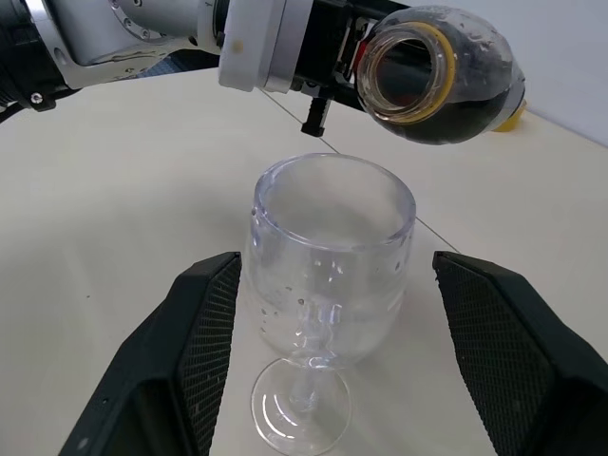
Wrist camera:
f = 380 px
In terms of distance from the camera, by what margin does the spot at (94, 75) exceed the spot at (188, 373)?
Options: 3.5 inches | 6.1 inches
6.1 inches
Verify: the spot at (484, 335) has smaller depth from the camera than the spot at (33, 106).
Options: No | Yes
Yes
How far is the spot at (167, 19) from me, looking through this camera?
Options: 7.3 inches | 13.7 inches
7.3 inches
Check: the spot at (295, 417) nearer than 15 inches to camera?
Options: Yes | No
Yes
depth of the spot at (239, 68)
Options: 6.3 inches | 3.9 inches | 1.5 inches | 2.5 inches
6.3 inches
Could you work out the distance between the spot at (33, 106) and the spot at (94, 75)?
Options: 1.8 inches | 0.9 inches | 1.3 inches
1.8 inches
